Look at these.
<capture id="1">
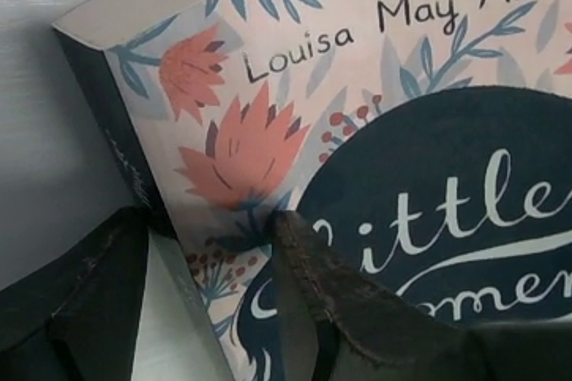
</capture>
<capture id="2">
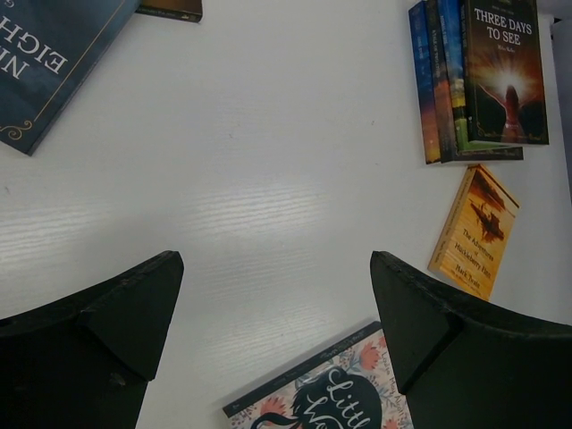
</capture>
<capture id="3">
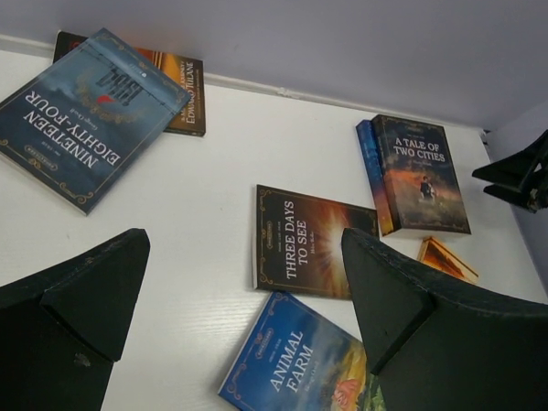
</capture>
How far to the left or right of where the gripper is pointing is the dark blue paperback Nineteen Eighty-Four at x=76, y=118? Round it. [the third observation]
left: 8 inches
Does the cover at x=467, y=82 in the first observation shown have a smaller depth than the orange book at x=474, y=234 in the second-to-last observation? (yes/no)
yes
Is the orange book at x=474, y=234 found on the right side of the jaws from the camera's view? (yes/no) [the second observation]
yes
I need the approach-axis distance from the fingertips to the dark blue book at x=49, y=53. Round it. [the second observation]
7 inches
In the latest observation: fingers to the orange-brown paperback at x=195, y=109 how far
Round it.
15 inches
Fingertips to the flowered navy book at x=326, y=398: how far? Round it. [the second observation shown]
10 inches
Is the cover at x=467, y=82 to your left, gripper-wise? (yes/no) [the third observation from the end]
no
